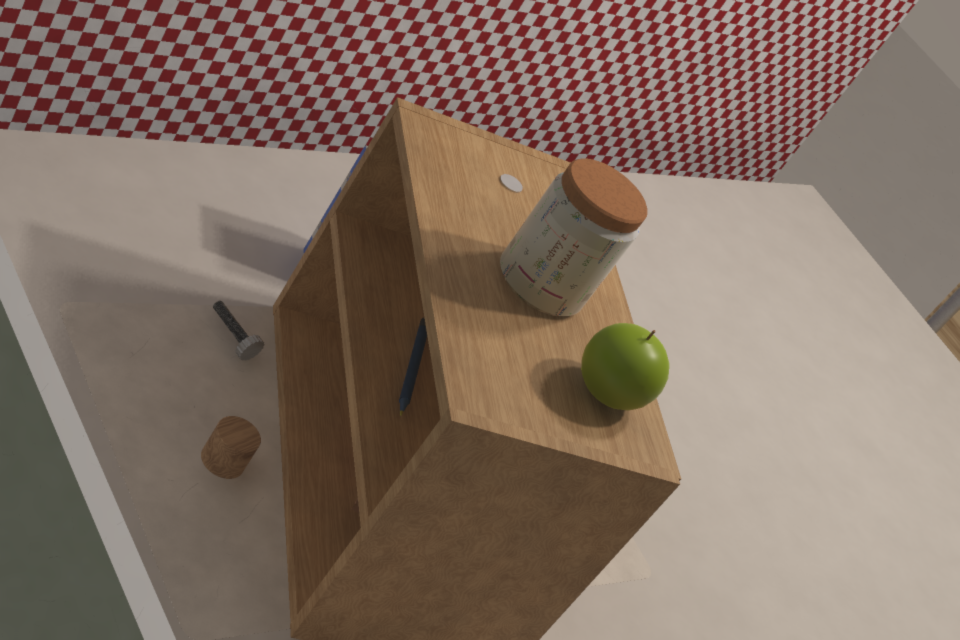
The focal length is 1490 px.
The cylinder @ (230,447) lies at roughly 1.3 m from the camera.
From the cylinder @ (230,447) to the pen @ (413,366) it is 0.2 m.
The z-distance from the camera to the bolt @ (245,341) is 1.5 m.
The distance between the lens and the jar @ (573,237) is 1.2 m.
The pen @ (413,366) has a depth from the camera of 1.4 m.
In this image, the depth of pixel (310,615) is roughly 1.3 m.
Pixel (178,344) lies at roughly 1.5 m from the camera.
